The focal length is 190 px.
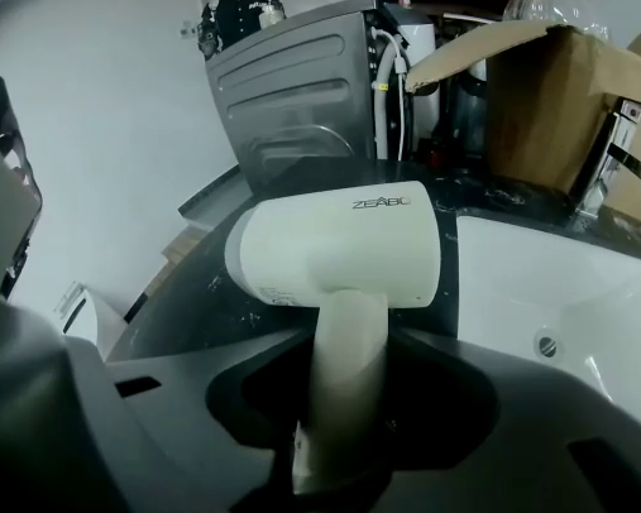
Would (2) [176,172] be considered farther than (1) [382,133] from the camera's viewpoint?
Yes

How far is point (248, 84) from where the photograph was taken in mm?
398

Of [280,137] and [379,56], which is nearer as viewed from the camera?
[379,56]

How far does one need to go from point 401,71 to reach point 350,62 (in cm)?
11.3

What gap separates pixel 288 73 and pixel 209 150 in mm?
1942

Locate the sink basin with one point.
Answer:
[578, 292]

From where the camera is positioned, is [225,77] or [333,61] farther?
[225,77]

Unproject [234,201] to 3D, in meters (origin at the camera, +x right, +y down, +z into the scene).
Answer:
(-0.780, -0.474, 1.621)

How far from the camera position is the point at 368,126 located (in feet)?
1.209

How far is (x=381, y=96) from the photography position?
0.305 m

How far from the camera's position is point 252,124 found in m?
0.506

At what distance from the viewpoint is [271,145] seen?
54.5 centimetres

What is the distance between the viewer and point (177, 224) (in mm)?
1710

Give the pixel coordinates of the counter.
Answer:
(190, 292)

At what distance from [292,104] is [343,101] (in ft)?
0.469

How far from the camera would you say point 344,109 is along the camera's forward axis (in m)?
0.357

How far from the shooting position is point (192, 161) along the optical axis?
1654 mm

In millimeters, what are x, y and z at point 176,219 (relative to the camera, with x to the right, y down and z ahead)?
(-1442, -328, 1685)

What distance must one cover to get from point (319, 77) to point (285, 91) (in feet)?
0.354
